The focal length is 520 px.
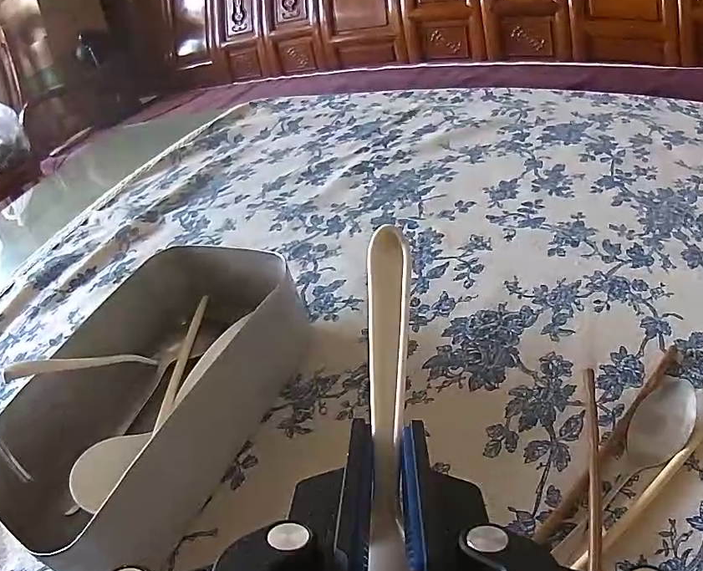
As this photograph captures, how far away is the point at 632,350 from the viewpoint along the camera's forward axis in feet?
0.802

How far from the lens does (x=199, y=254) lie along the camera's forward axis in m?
0.335

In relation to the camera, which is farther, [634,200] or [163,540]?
[634,200]

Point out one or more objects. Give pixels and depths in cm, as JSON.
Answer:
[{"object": "box", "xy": [222, 381], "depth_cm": 23.9}, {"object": "blue-flowered tablecloth", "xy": [680, 216], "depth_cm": 32.6}, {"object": "white spoon", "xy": [389, 332], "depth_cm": 14.2}, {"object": "metal spoon", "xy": [660, 416], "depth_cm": 20.3}]

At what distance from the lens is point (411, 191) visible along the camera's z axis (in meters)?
0.439

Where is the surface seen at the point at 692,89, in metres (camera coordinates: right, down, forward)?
(0.660, -0.397, 0.797)

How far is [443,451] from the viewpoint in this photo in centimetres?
22.8

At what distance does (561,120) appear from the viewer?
50.5 cm

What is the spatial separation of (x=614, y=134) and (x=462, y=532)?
1.601 feet

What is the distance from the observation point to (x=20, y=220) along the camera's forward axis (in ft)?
2.378

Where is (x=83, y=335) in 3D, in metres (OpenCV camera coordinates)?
(-0.168, 0.029, 0.290)

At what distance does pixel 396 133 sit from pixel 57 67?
1762 millimetres

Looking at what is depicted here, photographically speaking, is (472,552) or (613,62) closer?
(472,552)

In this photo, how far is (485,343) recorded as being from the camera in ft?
0.907

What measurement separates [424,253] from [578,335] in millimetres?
131

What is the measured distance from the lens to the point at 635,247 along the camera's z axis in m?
0.306

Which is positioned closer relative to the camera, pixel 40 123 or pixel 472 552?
pixel 472 552

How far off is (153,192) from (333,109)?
0.873 ft
